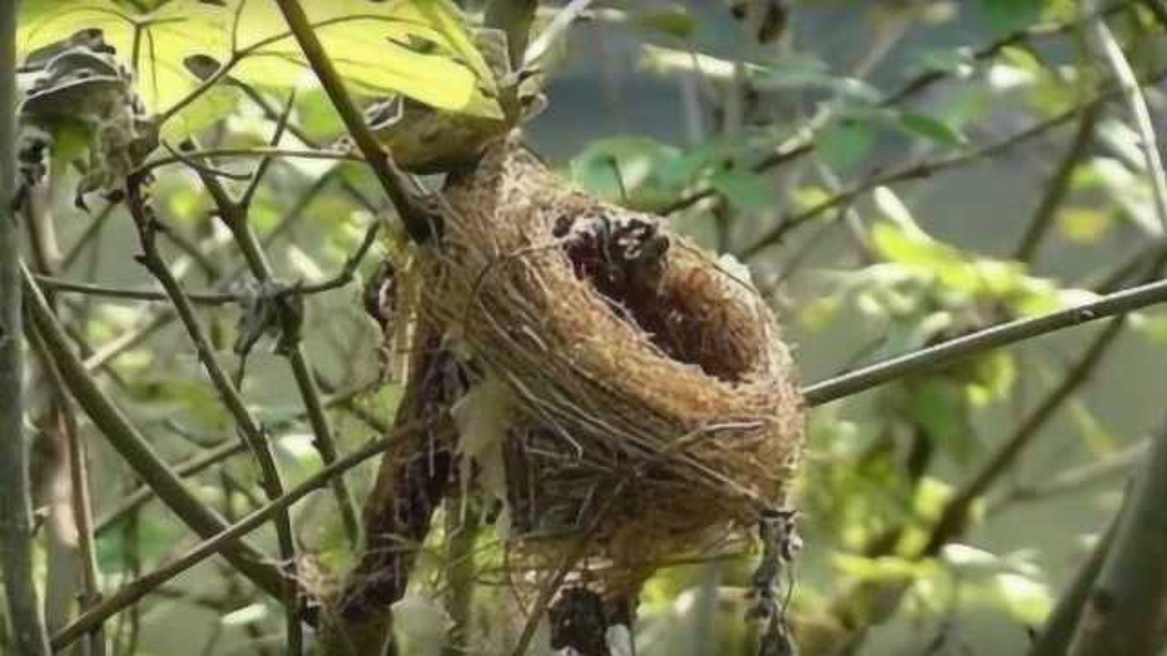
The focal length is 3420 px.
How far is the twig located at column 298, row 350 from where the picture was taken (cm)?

Approx. 79.3 centimeters.

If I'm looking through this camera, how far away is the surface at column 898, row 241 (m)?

Approx. 1.164 meters.

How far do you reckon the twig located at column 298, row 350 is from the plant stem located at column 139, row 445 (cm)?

Approx. 5.3 centimeters.

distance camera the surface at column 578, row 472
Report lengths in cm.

Approx. 73.0 centimeters.

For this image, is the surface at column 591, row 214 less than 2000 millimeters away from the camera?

Yes.

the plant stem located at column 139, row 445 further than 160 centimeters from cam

No.

